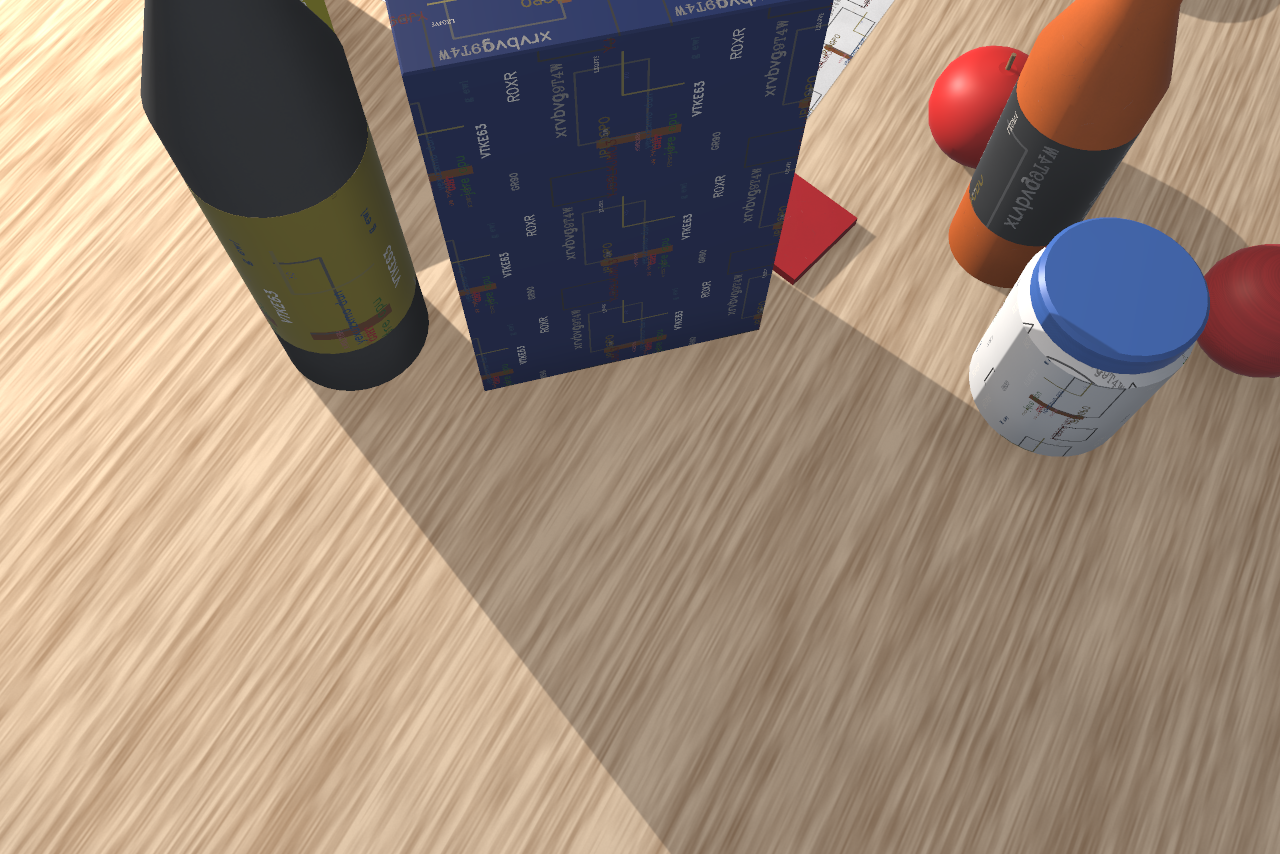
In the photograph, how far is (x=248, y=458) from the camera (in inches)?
21.24

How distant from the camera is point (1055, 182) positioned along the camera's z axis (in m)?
0.505

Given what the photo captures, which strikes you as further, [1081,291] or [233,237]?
[1081,291]

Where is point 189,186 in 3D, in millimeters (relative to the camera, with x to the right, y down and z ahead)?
(-176, -94, 422)

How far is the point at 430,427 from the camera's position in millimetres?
548

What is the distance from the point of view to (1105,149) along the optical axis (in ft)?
1.583

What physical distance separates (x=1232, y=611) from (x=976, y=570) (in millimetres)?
121

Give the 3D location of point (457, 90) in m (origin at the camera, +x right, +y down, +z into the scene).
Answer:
(-0.061, -0.113, 0.361)

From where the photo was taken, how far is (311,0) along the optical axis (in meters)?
0.577

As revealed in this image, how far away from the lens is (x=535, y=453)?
54.3 centimetres

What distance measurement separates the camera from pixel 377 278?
19.16 inches

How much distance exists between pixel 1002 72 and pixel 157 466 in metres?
0.480

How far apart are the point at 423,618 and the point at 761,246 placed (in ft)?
0.770

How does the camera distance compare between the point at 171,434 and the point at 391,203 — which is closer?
the point at 391,203

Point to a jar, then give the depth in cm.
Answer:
(1088, 336), 45.8 cm

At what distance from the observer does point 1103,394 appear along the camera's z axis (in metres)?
0.477

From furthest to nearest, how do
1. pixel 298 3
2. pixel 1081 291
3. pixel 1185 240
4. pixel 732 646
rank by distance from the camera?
pixel 1185 240 → pixel 732 646 → pixel 1081 291 → pixel 298 3

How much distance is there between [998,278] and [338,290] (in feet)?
1.125
